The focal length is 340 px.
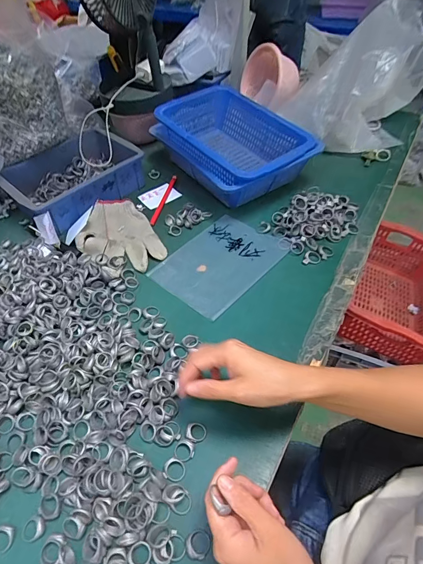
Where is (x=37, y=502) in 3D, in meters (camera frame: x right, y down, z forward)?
(-0.183, 0.233, 0.339)

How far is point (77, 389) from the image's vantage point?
1.351 ft

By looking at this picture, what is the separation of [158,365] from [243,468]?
16.1cm

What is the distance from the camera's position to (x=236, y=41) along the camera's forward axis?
95.5 cm

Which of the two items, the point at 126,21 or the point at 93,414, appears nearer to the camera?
the point at 93,414

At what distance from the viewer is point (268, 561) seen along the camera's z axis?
0.797ft

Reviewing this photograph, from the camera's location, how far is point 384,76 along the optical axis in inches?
29.36

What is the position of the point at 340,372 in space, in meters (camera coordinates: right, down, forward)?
(0.129, 0.092, 0.348)

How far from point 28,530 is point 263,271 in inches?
17.47

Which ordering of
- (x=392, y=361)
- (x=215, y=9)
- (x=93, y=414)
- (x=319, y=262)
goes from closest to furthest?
(x=93, y=414) → (x=319, y=262) → (x=215, y=9) → (x=392, y=361)

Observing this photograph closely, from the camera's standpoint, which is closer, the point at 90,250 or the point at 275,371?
the point at 275,371

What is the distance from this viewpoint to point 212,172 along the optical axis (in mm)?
645

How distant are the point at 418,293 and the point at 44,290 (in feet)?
3.765

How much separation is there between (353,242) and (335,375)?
1.054 ft

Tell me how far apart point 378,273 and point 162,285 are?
95.9 centimetres

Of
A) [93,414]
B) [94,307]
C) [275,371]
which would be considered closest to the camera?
[275,371]

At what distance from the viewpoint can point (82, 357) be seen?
0.437 m

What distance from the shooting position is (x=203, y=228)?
637mm

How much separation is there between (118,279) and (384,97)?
684 millimetres

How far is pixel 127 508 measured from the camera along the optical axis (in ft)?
1.060

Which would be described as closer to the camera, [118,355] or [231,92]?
[118,355]

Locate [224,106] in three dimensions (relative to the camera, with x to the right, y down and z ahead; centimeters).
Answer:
(2.6, -37.7, 77.2)

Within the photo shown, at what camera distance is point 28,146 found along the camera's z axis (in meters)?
0.673
